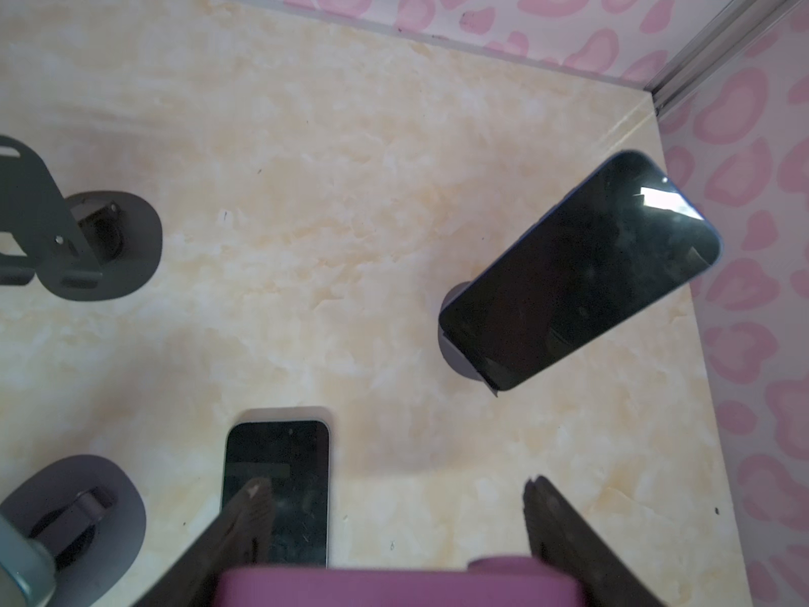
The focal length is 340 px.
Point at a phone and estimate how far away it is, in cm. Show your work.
Pixel: (624, 241)
Edge pixels: (531, 227), (616, 324)
Size in pixels = √((616 - 531)² + (324 - 227)²) = 129 px
Actual size ≈ 7.0 cm
Depth = focal length × actual size / size in pixels = 340 × 7.0 / 129 = 18.4 cm
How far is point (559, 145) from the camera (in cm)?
36.9
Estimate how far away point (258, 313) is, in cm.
26.6
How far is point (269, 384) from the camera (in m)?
0.26
